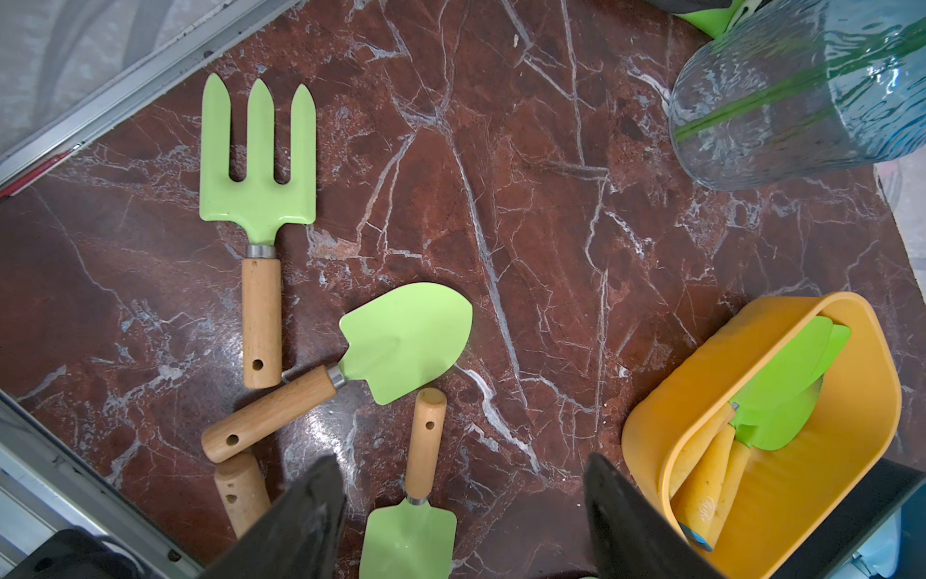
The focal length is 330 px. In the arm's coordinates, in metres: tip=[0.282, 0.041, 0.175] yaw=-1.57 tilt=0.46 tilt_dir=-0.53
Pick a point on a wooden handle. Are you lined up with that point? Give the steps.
Wooden handle: pixel (426, 441)
Where the gripper would land: (410, 341)
Offset right in the picture ≈ 0.009 m
Offset up in the picture ≈ -0.070 m
Picture right, in the arm's axes = (cos(yaw), sin(yaw)) = (cos(-1.57), sin(-1.57)) = (0.001, -1.000)
Picture up, in the arm's axes = (-sin(yaw), cos(yaw)) = (1.000, 0.001)
Move = offset right × picture right + offset up × picture up = 0.009 × (0.001, -1.000) + (-0.070) × (1.000, 0.001) = (-0.070, -0.009) m
Goal = tip + move = (0.282, 0.041) + (-0.070, -0.009) = (0.212, 0.032) m
Distance to move = √((-0.070)² + (-0.009)²) = 0.071 m
Lined up (within 0.02 m)? 0.071 ≥ 0.02, so no
